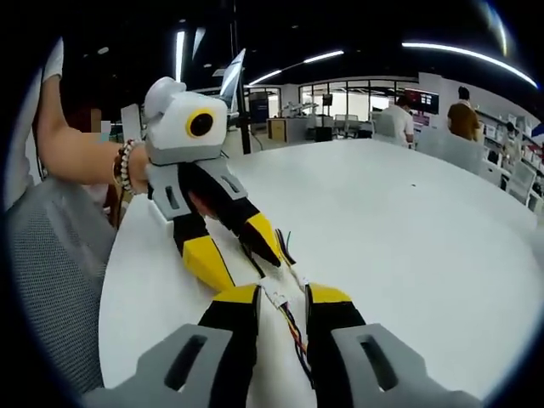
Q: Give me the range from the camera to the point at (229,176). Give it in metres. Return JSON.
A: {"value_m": 0.182}
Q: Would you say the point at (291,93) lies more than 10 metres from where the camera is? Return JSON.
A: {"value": false}
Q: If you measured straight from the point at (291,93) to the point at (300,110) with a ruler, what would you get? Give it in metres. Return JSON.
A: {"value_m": 1.377}
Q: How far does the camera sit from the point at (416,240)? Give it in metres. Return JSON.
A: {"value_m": 0.184}
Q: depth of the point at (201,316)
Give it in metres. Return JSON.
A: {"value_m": 0.124}
